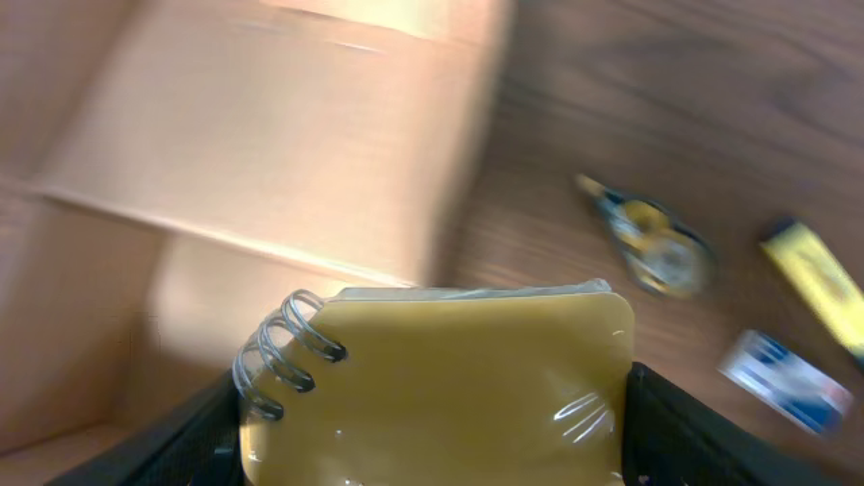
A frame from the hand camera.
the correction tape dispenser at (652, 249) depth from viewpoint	27.0 cm
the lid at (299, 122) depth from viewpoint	21.4 cm
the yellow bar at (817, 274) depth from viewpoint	26.0 cm
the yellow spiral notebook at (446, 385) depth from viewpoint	7.9 cm
